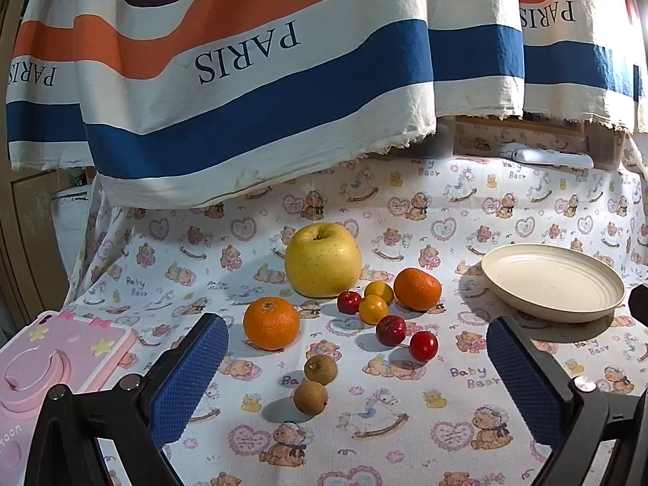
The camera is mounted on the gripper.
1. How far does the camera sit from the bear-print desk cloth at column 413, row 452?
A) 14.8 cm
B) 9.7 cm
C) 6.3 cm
A) 14.8 cm
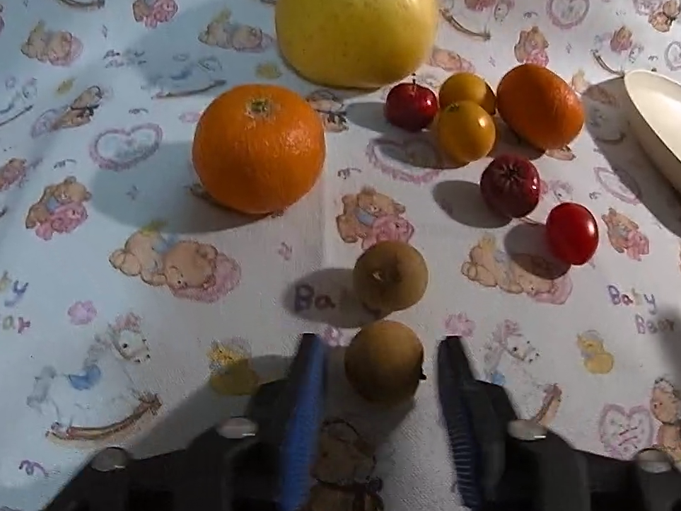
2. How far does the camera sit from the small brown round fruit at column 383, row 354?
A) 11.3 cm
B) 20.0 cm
A) 11.3 cm
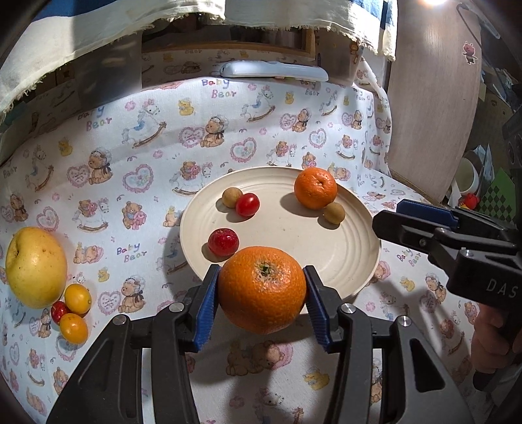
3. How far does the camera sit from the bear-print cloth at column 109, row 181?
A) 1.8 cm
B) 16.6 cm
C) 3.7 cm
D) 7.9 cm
B) 16.6 cm
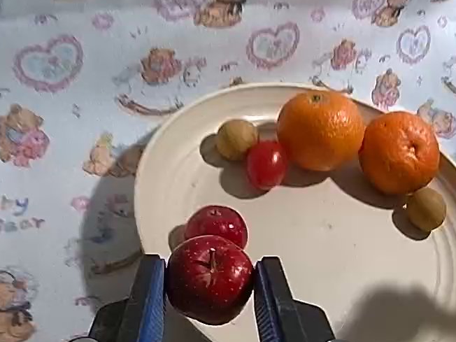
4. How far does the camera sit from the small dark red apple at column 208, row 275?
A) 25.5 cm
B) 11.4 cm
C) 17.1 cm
B) 11.4 cm
